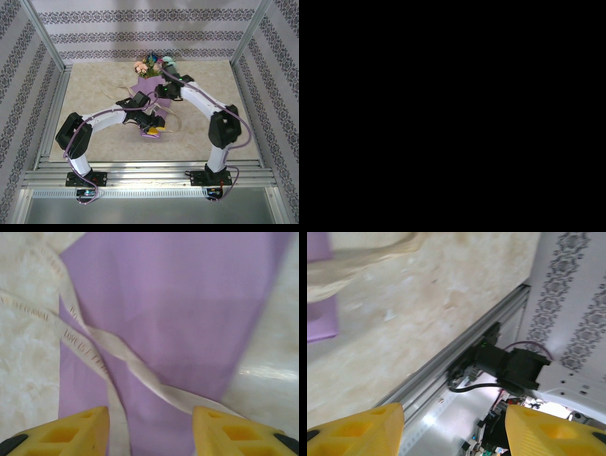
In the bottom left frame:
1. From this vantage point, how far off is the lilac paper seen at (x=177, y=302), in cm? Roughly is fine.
19 cm
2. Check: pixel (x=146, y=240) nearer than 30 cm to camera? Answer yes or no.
yes
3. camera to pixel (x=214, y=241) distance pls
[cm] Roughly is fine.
18 cm
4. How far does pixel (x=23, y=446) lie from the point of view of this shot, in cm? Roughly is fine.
6 cm
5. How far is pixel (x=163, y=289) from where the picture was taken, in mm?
198 mm
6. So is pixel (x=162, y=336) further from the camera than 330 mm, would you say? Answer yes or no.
no
